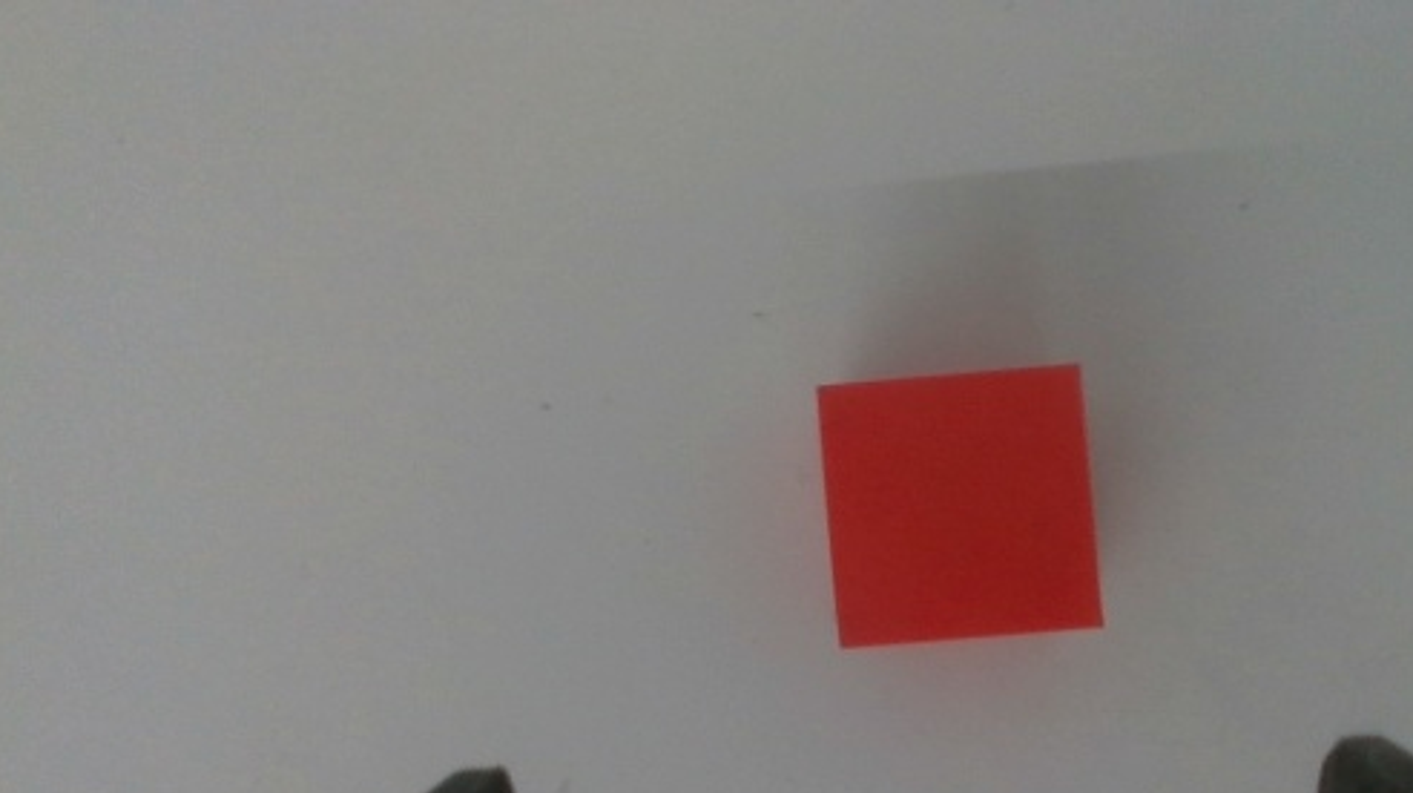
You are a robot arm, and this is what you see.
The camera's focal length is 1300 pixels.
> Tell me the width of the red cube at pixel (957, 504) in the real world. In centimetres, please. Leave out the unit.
4.9
